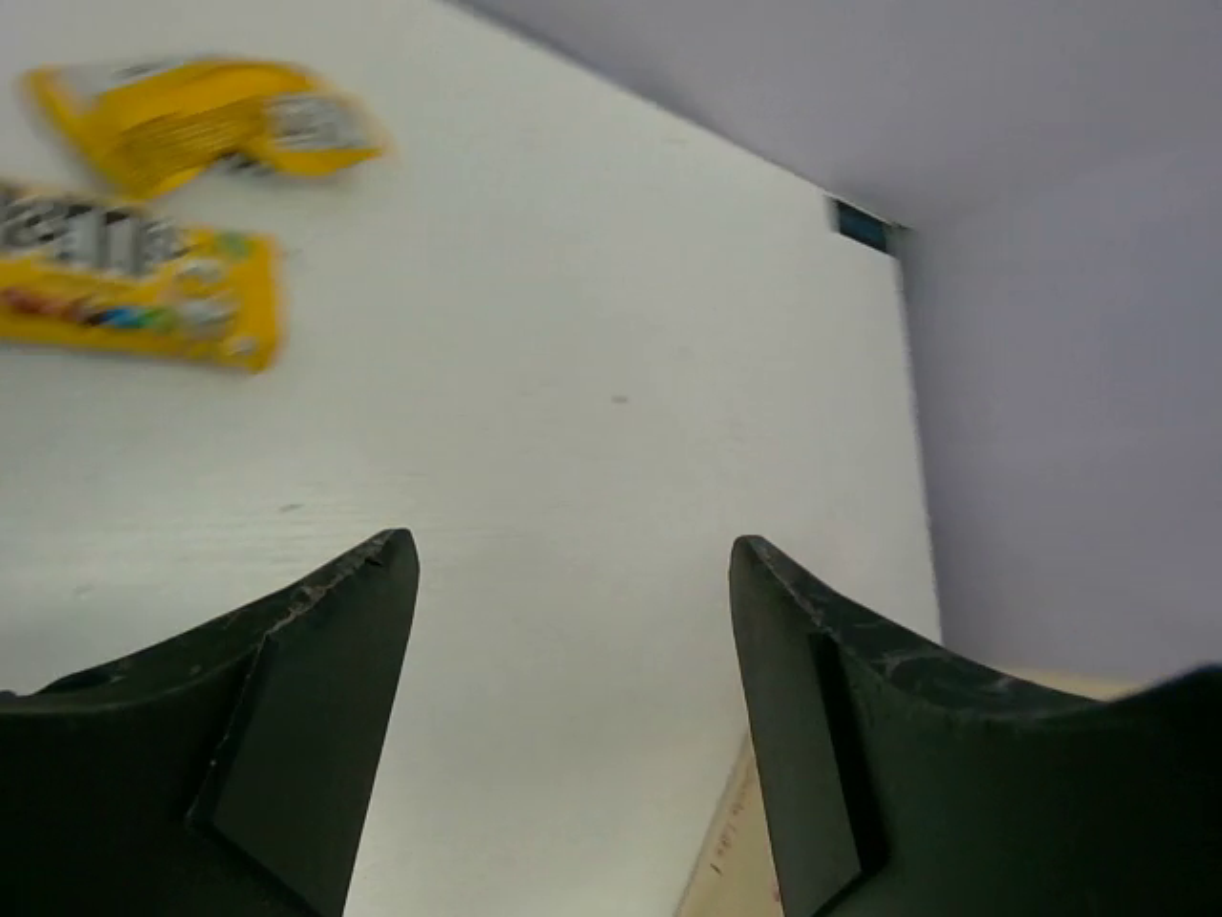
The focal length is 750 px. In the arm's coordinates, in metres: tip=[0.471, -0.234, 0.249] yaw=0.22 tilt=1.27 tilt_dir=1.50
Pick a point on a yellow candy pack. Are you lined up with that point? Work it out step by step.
Yellow candy pack: at (100, 276)
Where the gripper would land if lowered vertically: (218, 614)
Gap right in the picture: about -0.067 m
Gap up in the picture: about 0.125 m
Picture right, in the arm's axes = (cos(yaw), sin(yaw)) = (cos(0.22), sin(0.22)) = (0.976, 0.218)
Picture up, in the arm's axes = (-sin(yaw), cos(yaw)) = (-0.218, 0.976)
Move = gap right * picture right + gap up * picture up = -0.067 * (0.976, 0.218) + 0.125 * (-0.218, 0.976) = (-0.093, 0.107) m
Goal = tip + move = (0.471, -0.234) + (-0.093, 0.107) = (0.378, -0.127) m
Distance to move = sqrt((-0.093)^2 + 0.107^2) = 0.142 m
Lined up (within 0.02 m)? 0.142 >= 0.02, so no
